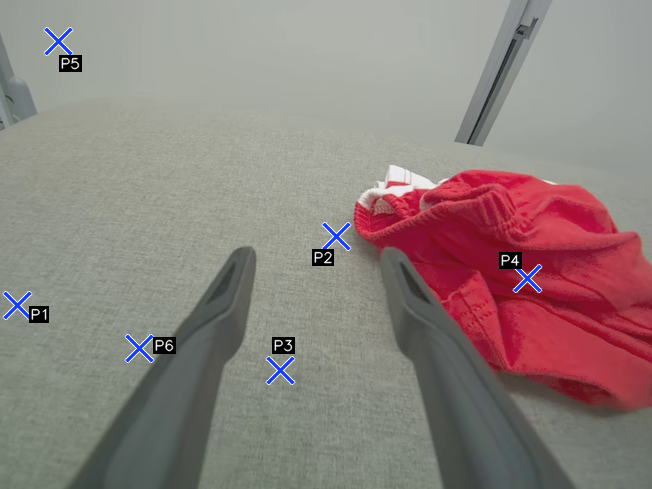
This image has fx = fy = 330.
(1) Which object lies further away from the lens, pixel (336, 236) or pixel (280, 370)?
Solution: pixel (336, 236)
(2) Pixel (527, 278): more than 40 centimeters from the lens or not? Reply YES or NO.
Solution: NO
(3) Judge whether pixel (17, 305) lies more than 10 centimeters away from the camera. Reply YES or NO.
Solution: YES
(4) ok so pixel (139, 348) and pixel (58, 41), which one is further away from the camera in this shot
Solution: pixel (58, 41)
